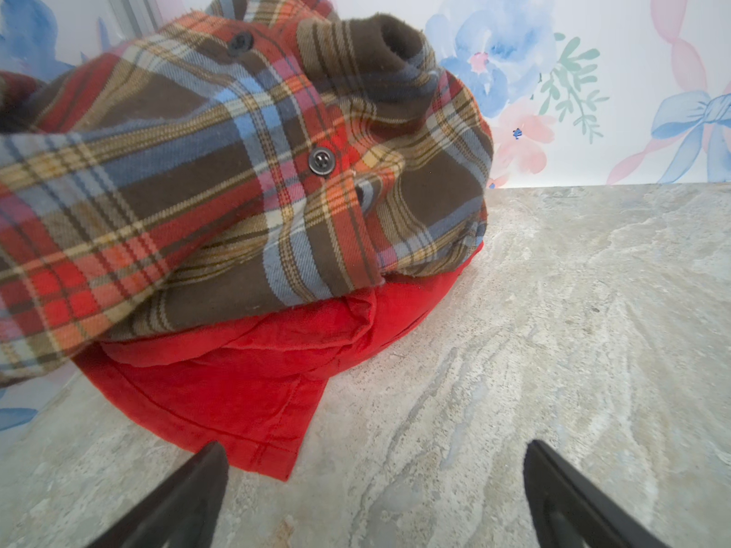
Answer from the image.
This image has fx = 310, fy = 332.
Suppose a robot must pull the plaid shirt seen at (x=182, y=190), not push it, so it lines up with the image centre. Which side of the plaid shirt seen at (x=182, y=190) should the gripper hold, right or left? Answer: right
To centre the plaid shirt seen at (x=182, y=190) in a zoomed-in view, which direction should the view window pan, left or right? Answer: left
